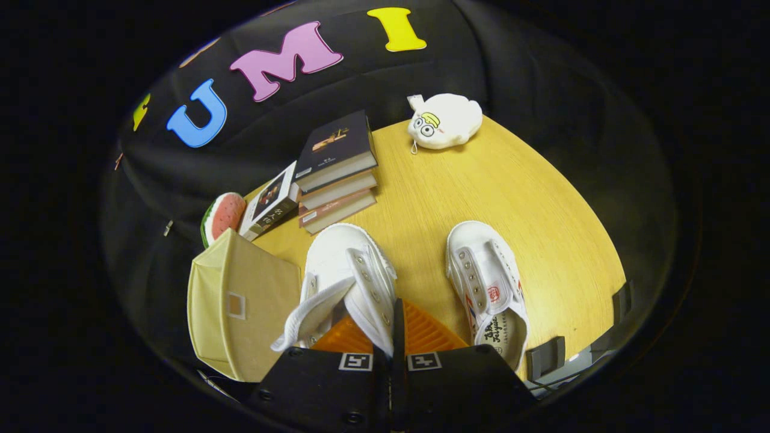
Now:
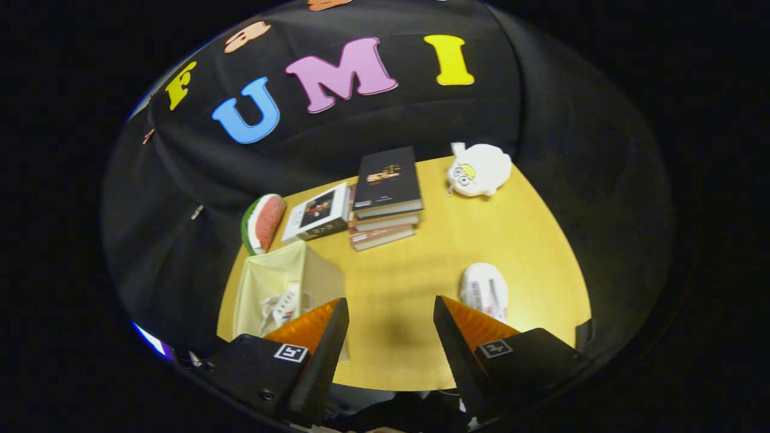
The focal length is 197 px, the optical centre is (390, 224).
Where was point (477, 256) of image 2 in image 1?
[462, 216]
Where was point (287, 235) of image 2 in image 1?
[242, 232]
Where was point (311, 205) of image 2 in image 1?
[263, 194]
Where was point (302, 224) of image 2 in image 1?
[254, 215]
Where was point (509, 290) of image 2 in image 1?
[515, 255]
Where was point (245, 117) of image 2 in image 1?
[195, 120]
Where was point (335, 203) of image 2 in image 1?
[284, 184]
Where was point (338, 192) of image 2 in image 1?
[288, 172]
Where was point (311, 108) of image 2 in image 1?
[257, 97]
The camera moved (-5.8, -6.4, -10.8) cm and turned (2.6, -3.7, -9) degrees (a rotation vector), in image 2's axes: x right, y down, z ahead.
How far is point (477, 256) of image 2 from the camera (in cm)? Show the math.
Match in image 1: (462, 216)
Lens distortion: too large to triangulate
Depth ≈ 41.3 cm
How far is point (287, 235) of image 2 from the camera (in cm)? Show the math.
Match in image 1: (242, 232)
Lens distortion: too large to triangulate
Depth ≈ 61.0 cm
